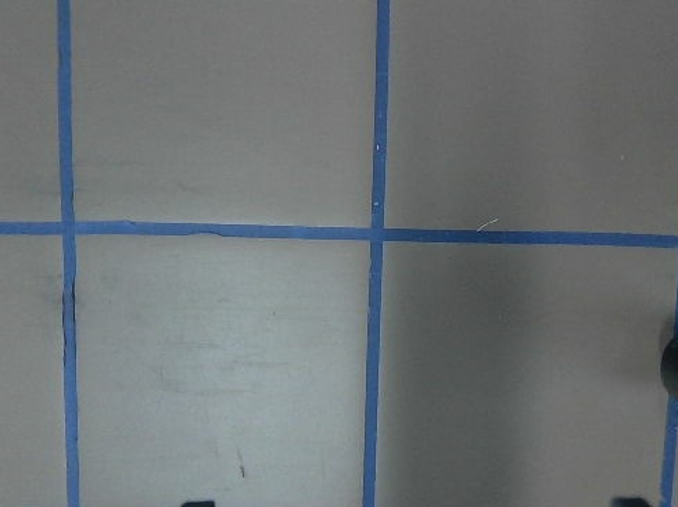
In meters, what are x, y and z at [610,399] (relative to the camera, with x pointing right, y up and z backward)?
(0.217, -0.117, -0.500)

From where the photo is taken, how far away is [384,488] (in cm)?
51.3

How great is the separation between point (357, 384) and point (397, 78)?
241mm

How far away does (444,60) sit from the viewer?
0.49m

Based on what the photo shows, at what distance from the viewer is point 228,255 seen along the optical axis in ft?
1.67

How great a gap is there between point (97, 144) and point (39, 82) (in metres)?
0.06

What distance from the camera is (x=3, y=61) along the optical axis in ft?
1.66

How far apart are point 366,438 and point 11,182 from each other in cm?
34.5

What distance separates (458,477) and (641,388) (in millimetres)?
162

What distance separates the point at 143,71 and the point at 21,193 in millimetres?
135

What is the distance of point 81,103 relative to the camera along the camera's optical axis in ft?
1.66

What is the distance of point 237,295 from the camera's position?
1.670 ft

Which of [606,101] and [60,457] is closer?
[606,101]

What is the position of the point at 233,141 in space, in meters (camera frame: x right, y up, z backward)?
(-0.081, 0.086, -0.502)

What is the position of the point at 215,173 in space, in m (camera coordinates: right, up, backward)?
(-0.095, 0.062, -0.504)

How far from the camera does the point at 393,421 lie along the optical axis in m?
0.51

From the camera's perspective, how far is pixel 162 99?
50.2 centimetres

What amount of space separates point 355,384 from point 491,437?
11.8 cm

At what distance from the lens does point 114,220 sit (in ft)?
1.67

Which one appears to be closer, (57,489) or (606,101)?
(606,101)
